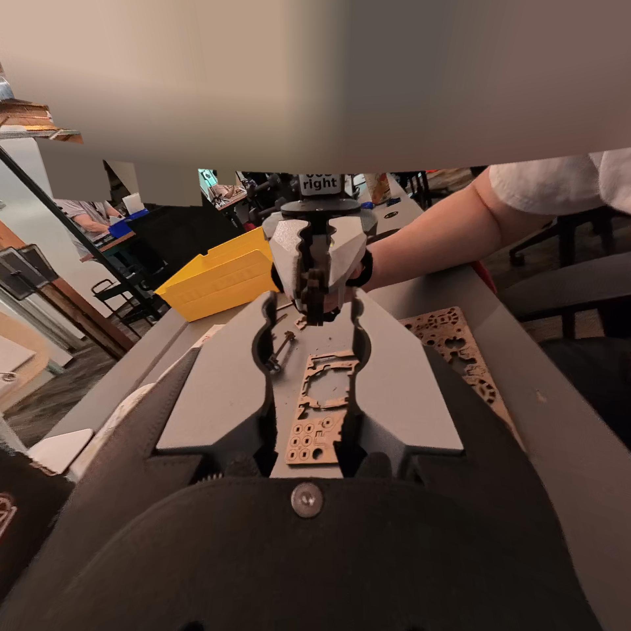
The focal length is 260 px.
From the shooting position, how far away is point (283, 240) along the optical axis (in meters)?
0.18

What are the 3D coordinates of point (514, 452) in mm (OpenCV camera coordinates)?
(46, 32, 61)

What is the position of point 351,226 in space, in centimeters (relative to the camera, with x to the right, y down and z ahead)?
(2.6, -6.4, 19.0)

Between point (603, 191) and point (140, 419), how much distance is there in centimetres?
34.8

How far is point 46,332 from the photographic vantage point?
3676 mm

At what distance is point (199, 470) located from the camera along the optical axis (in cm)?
6.0

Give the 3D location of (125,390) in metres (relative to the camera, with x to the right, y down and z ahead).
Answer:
(-0.356, 0.141, 0.496)

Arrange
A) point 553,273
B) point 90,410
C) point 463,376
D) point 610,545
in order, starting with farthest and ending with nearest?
point 90,410 > point 553,273 > point 463,376 > point 610,545

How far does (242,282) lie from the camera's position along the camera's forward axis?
0.55 meters

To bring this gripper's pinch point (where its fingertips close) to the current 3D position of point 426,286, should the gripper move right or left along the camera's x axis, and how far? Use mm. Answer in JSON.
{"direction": "right", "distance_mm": 151}

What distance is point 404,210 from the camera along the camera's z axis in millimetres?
635

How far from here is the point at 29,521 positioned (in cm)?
27.6

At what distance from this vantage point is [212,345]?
95mm

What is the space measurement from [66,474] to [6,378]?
0.493ft

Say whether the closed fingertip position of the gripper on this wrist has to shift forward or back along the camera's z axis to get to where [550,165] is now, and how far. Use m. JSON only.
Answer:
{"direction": "forward", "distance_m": 0.098}

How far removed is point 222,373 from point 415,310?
29.2 cm

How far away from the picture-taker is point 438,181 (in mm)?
2889

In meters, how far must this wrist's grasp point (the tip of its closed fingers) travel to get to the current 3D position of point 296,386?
0.19

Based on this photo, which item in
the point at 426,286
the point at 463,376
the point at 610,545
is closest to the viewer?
the point at 610,545

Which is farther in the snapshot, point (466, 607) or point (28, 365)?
point (28, 365)

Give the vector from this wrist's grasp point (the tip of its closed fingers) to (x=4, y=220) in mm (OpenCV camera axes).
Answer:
(-4410, -1338, 3597)

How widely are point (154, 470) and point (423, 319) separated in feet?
0.97

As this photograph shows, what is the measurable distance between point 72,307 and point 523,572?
10.530ft

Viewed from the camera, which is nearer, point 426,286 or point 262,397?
point 262,397

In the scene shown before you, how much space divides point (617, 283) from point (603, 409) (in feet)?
0.65

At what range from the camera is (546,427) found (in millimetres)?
179
